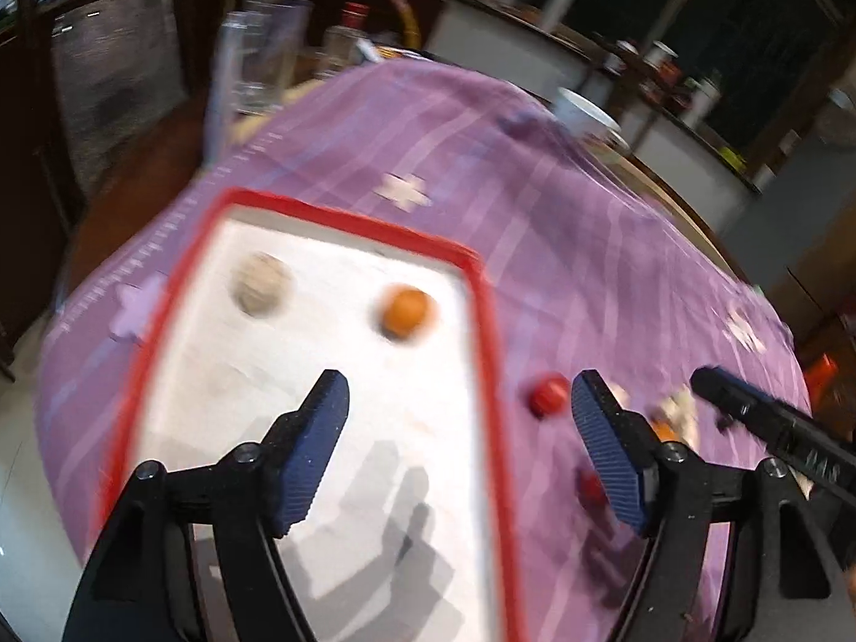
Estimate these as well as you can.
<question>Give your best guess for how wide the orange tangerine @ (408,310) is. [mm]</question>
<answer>29</answer>
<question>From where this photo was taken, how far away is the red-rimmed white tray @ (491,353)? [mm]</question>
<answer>241</answer>
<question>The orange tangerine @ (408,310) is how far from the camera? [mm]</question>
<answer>233</answer>
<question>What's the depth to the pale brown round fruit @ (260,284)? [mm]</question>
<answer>201</answer>
